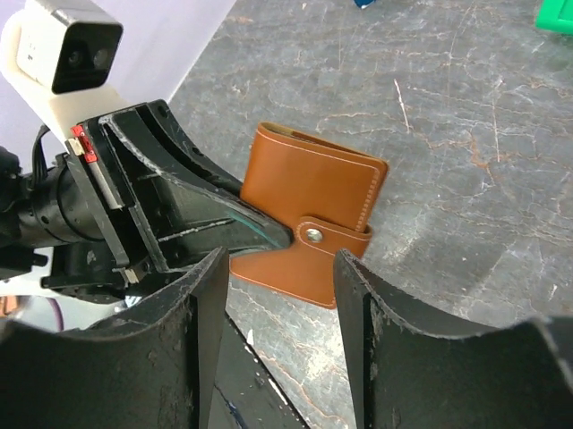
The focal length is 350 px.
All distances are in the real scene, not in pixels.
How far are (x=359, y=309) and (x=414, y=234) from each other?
0.842 feet

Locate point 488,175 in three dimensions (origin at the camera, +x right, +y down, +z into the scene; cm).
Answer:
(18.2, -3.6, 31.1)

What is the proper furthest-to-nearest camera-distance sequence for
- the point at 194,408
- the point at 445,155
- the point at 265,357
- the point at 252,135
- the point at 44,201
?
the point at 252,135, the point at 265,357, the point at 445,155, the point at 44,201, the point at 194,408

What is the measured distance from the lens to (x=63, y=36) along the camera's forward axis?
6.71 inches

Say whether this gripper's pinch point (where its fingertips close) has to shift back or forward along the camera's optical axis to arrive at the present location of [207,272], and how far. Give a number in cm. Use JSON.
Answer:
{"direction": "back", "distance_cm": 3.5}

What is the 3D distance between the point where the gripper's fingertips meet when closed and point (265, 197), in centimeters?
6.0

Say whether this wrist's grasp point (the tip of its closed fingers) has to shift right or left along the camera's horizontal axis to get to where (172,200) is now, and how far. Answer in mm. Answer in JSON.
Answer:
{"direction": "left", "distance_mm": 66}

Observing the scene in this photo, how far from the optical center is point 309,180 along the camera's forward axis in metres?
0.19

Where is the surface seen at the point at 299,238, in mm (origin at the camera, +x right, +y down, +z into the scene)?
(9, 13, 207)

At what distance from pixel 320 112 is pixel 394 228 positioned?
174 millimetres

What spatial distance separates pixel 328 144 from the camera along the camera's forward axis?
0.20m

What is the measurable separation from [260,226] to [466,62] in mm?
288

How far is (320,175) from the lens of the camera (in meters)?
0.19

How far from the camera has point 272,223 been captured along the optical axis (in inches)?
8.04

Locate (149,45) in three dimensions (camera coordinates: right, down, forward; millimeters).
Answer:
(-232, -293, 597)

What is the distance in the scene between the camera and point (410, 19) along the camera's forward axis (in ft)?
1.28

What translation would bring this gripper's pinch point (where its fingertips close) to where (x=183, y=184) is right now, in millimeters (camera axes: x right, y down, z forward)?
(-55, -35, 48)

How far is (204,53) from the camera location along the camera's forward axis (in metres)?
0.58

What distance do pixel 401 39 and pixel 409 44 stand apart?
0.01m

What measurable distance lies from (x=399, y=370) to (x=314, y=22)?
496mm

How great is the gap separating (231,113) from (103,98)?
31.3 centimetres

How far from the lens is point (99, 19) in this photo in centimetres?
18.5

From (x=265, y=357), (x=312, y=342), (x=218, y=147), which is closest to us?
(x=312, y=342)

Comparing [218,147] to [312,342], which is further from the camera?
[218,147]

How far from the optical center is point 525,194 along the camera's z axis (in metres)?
0.29

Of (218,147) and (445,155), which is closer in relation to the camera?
(445,155)
